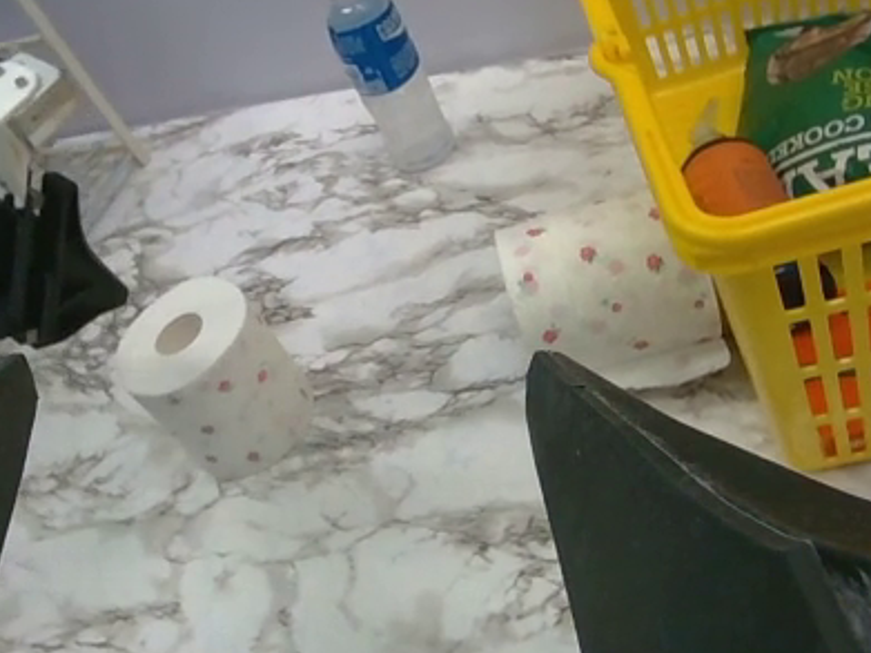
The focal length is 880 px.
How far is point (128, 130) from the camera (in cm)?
104.5
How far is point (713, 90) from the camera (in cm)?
71.4
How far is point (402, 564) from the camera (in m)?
0.56
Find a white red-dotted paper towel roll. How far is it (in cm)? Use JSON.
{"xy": [201, 362], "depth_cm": 60.1}
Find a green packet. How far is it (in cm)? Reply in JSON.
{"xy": [834, 105], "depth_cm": 55.4}
